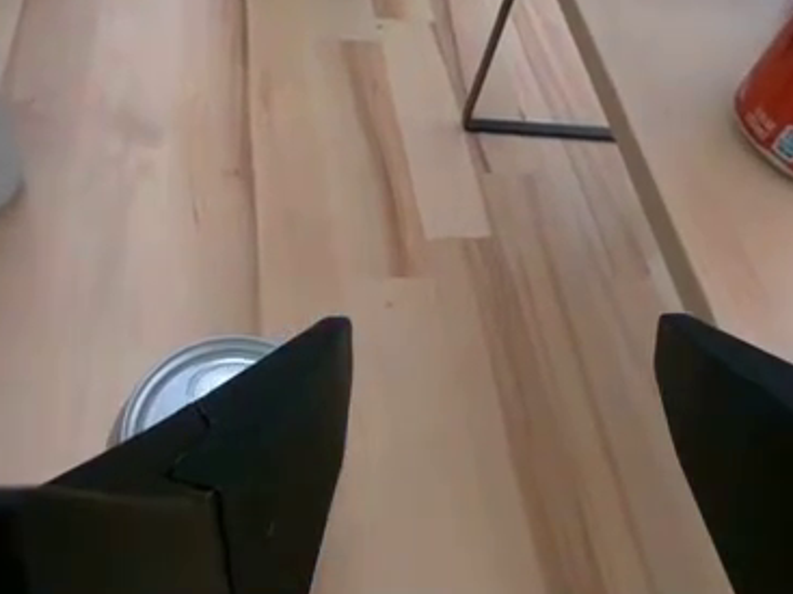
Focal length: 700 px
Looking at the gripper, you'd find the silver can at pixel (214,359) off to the left in this shot.
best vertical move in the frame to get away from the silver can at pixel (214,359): up
